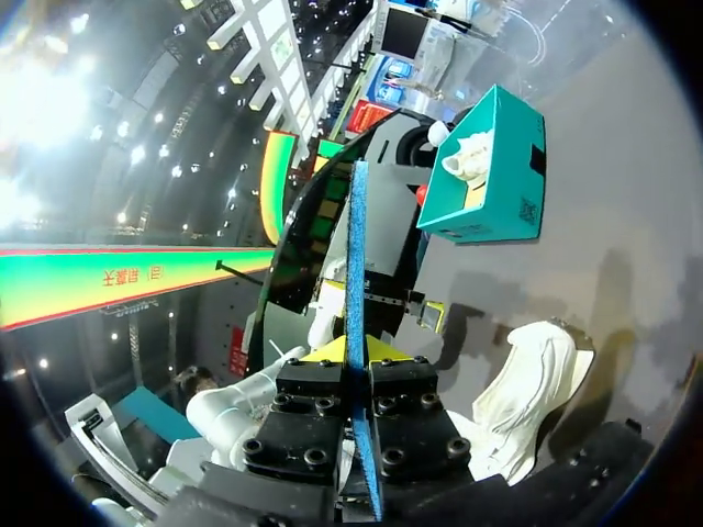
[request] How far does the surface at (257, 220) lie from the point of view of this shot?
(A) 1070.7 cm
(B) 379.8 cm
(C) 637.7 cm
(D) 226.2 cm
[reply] C
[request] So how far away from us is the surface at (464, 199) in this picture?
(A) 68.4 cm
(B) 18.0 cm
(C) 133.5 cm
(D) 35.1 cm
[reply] A
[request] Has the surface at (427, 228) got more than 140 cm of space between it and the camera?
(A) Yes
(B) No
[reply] B
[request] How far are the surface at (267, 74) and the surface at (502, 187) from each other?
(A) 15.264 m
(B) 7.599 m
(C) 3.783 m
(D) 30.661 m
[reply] B
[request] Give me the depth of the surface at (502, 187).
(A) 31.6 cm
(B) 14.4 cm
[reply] A
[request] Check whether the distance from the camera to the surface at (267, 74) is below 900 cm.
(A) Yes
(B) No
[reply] A
